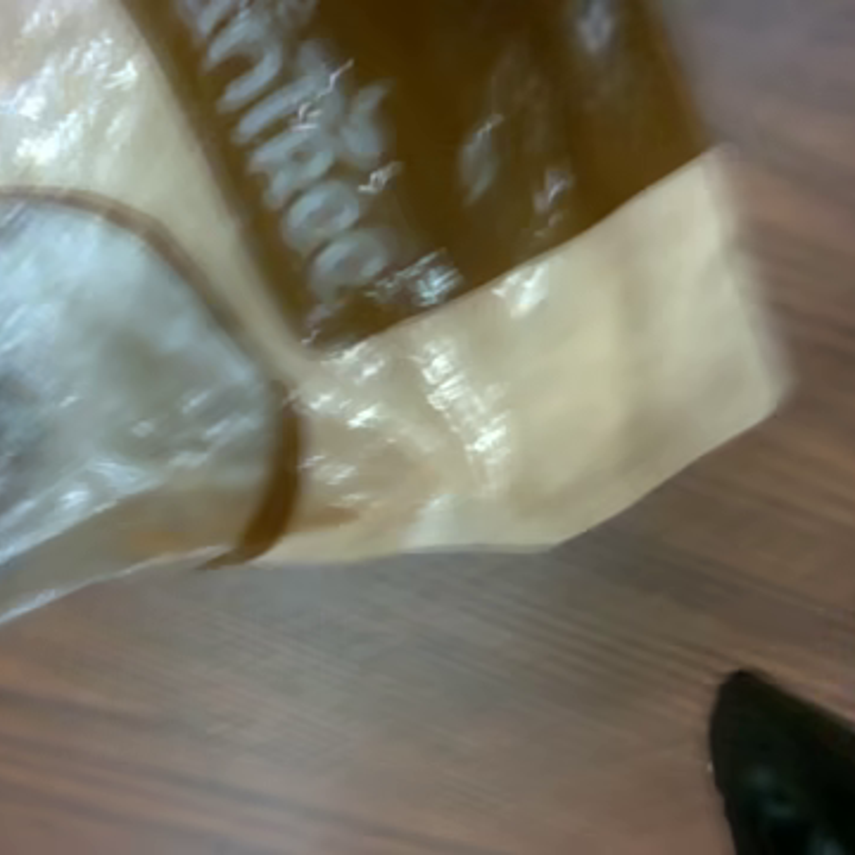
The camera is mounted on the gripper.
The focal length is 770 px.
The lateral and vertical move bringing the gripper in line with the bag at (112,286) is 38 mm to the left and 41 mm up.
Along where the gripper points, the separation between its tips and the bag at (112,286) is 47 mm.
